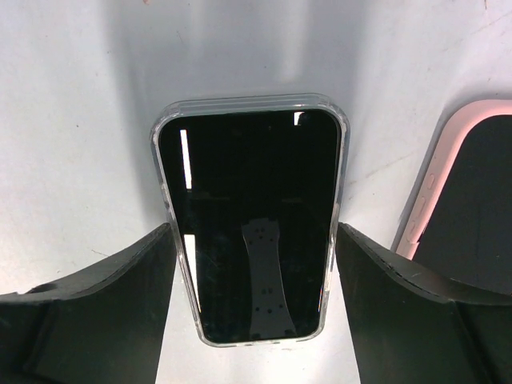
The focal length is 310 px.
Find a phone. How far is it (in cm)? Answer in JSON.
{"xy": [250, 167], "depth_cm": 13.0}
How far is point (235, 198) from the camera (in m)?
0.137
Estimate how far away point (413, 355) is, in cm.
7.3
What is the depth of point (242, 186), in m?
0.134
